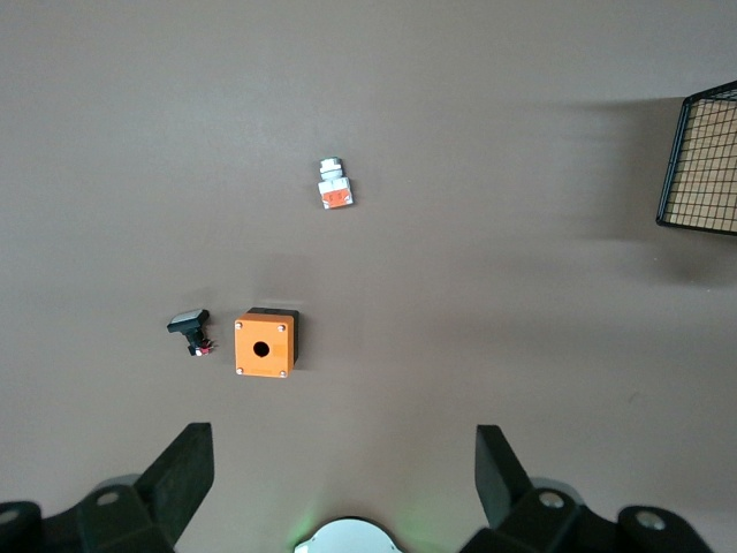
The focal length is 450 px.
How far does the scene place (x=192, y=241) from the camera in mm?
631

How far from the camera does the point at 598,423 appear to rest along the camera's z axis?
644 millimetres

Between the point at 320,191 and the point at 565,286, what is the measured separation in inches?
13.91

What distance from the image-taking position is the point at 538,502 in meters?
0.105

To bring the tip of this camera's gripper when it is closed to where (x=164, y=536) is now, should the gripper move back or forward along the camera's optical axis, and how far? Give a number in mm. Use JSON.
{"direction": "back", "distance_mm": 77}

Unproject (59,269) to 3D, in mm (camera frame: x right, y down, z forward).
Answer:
(-463, -18, 655)

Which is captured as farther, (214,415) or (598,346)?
(214,415)

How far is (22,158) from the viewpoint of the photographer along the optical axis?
0.624 meters

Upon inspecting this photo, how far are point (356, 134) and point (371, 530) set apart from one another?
593 millimetres

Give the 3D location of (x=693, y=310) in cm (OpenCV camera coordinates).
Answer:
(43.7, 3.9, 60.0)

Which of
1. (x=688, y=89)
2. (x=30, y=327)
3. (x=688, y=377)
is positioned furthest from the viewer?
(x=30, y=327)

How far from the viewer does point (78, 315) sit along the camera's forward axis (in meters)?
0.668

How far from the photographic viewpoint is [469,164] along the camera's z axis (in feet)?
1.910

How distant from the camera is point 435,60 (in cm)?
55.9

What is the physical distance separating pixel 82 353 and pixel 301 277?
0.369 metres

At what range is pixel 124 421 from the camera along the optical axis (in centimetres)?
70.1

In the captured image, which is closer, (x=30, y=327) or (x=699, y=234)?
(x=699, y=234)

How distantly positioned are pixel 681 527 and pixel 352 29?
599 mm

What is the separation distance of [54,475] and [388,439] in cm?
55.8

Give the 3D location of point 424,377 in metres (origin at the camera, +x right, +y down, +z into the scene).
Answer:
(0.076, 0.139, 0.649)

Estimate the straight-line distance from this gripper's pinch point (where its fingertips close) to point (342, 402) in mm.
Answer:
518

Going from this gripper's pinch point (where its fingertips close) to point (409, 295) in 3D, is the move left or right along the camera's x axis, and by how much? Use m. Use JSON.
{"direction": "right", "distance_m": 0.062}

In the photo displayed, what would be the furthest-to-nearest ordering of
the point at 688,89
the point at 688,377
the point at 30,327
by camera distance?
the point at 30,327 → the point at 688,377 → the point at 688,89

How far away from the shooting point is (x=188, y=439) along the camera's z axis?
0.136 metres

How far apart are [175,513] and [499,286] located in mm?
544

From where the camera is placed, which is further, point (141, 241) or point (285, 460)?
point (285, 460)

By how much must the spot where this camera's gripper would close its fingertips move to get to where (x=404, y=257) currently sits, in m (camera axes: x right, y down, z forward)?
(0.055, -0.095, 0.450)
